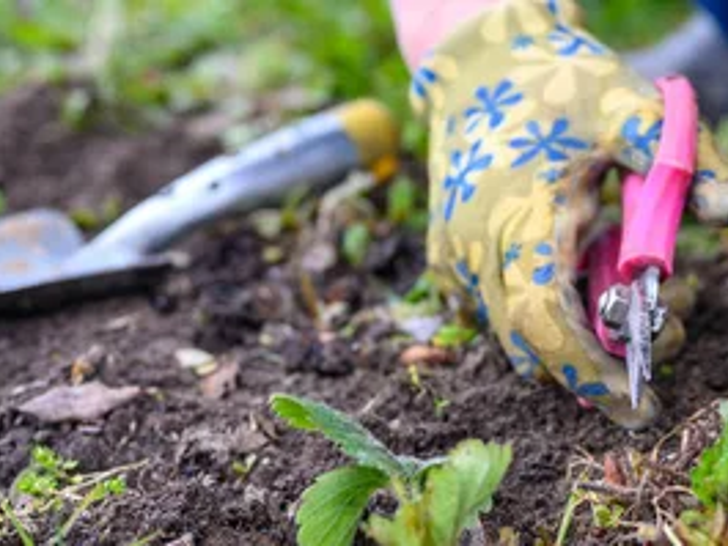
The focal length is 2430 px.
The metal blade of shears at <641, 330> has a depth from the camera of 0.95 metres.
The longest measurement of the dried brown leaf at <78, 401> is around 0.05 metres.
